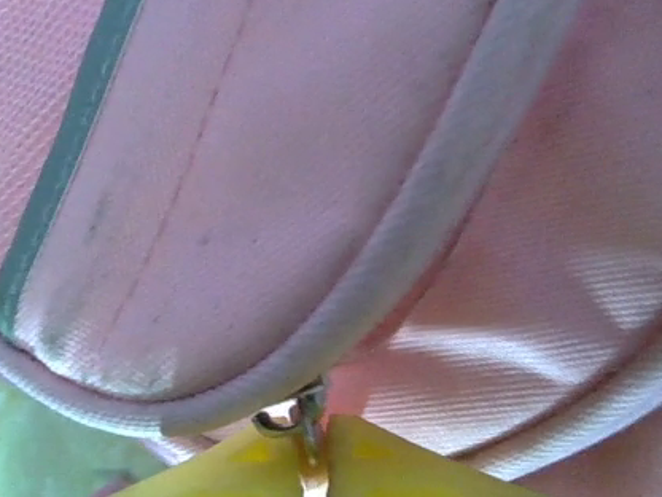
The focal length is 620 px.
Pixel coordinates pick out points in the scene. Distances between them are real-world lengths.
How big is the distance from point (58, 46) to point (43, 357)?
0.053 m

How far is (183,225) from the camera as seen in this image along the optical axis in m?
0.092

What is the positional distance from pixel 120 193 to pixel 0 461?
281 mm

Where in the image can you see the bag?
[330,82]

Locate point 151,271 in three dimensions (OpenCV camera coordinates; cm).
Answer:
(-2.7, 0.3, 9.3)

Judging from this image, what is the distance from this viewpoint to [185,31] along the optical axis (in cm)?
8.8

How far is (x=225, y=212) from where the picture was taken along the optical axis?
90mm

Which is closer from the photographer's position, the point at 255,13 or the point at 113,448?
the point at 255,13

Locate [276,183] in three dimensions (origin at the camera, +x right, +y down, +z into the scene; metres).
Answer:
(-0.008, -0.009, 0.087)

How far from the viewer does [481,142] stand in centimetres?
7.7

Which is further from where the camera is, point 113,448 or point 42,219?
point 113,448

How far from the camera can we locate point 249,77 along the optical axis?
87mm

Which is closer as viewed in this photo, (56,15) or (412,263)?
(412,263)

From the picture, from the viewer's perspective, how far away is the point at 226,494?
7.3cm

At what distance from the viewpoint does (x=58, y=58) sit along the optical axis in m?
0.104

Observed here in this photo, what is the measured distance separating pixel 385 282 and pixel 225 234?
0.025m

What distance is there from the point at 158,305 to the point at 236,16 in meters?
0.044

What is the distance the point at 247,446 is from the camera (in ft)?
0.274
